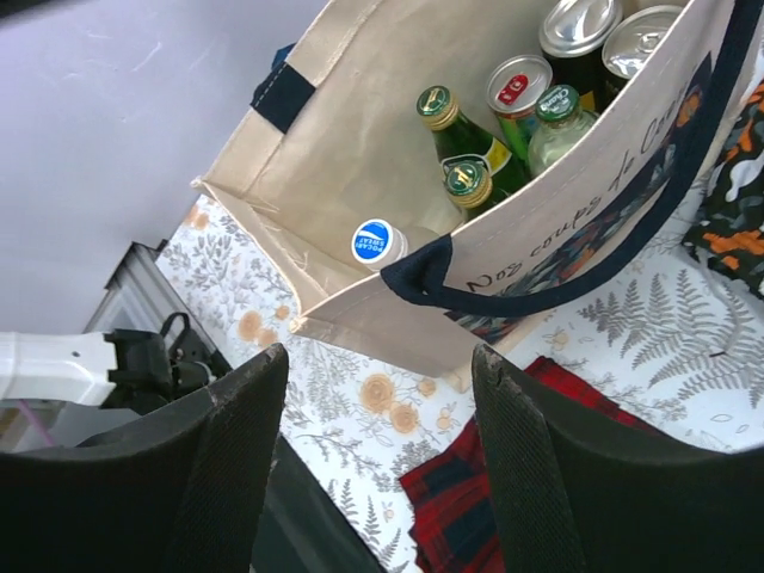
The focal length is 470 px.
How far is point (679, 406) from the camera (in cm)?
35.9
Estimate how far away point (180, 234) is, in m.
0.748
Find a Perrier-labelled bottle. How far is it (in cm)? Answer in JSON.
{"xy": [462, 140], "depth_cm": 34.7}
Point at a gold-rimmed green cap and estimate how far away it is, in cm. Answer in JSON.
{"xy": [436, 104], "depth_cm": 31.8}
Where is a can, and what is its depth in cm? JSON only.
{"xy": [518, 82], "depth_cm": 35.5}
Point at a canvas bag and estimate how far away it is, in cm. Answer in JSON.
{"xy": [330, 152], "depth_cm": 34.7}
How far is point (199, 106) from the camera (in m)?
0.744
